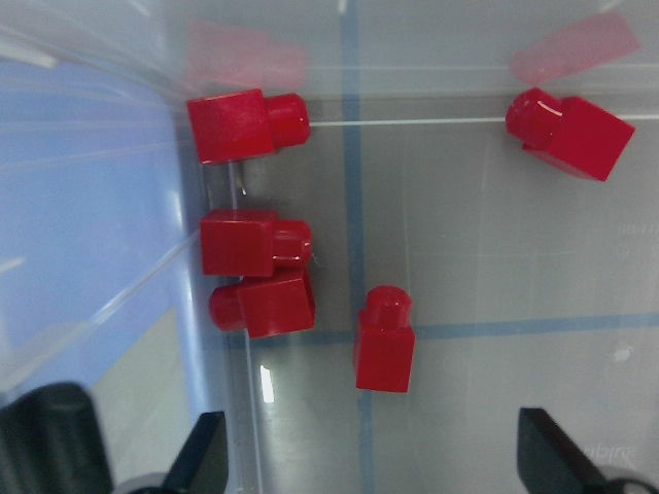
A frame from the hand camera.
With respect to the gripper tips, the lateral displacement of the red block at (383, 354) is 24 millimeters to the right.
The approach depth from the fingertips to the red block at (383, 354) is about 190 millimeters.
